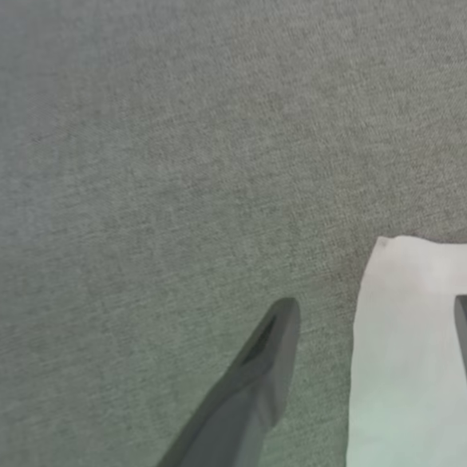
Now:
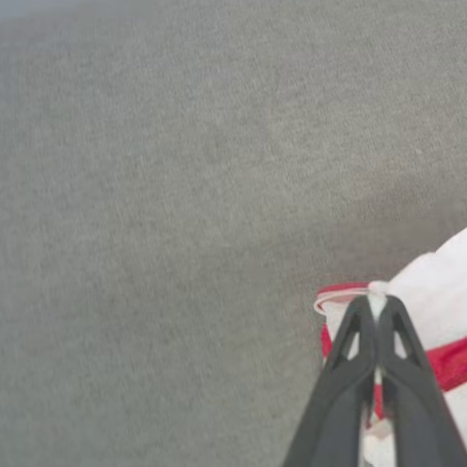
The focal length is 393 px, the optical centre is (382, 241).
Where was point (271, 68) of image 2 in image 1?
[281, 209]
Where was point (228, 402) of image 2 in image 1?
out of view
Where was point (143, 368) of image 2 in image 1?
out of view
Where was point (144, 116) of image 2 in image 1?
[30, 303]
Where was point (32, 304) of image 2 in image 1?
out of view
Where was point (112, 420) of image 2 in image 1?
out of view
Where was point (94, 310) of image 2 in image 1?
out of view
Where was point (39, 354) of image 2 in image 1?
out of view
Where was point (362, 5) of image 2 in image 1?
out of view
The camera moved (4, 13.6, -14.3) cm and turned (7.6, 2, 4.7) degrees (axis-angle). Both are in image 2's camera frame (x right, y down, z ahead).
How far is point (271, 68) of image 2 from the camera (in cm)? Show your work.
Same point in image 1: (281, 209)
Lens distortion: small
Corrected for the turn = (281, 209) rotated by (-7.6, -2, -4.7) degrees = (266, 270)
Shift in y = 270 - 68 = 202 px
Pixels from centre = 270 - 241 = 29 px
Depth = (focal length * move down - pixels from centre * move ahead) / shift = (393 * 13.6 - 29 * (-14.3)) / 202 = (5344.8 - (-414.7)) / 202 = 5759.5 / 202 = 28.5 cm
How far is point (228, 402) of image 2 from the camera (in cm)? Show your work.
Same point in image 1: out of view, so can't triangulate
Depth by eye: about 23.0 cm
